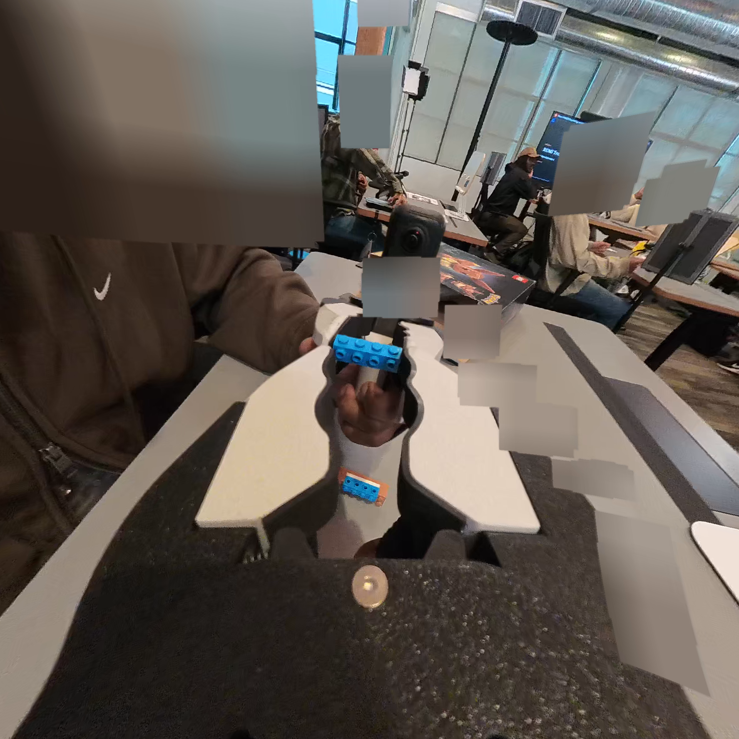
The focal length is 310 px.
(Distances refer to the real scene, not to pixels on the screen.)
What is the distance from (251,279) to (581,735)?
1.311 feet

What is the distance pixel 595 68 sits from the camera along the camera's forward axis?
494.8 cm

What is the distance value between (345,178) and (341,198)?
11.0 centimetres

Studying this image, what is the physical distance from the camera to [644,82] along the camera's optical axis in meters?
4.91

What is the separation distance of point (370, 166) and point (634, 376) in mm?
1844

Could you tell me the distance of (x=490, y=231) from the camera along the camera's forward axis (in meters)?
3.84

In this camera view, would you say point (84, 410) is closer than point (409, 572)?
No

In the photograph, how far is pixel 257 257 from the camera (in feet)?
1.25

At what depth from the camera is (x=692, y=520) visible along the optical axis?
13.61 inches

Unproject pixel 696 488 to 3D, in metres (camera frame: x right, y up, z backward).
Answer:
(0.409, -0.149, -0.387)

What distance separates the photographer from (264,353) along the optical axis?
1.205 ft

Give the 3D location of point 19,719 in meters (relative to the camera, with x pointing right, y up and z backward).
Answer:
(-0.173, -0.173, -0.153)

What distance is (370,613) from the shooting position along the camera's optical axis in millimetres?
47

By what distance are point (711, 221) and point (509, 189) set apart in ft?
8.74

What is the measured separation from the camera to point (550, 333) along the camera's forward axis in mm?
669

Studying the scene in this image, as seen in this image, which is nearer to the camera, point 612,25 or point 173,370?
point 173,370

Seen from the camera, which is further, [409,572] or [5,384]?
[5,384]
